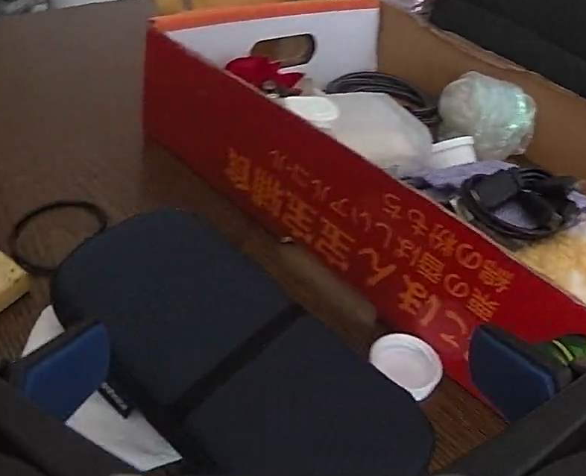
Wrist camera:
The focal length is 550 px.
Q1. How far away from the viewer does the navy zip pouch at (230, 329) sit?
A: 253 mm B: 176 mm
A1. B: 176 mm

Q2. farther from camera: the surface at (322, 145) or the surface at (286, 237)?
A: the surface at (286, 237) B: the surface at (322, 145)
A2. A: the surface at (286, 237)

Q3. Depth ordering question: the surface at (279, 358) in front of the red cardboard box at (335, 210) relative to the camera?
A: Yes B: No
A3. A: Yes

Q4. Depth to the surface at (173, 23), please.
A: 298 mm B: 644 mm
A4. A: 298 mm

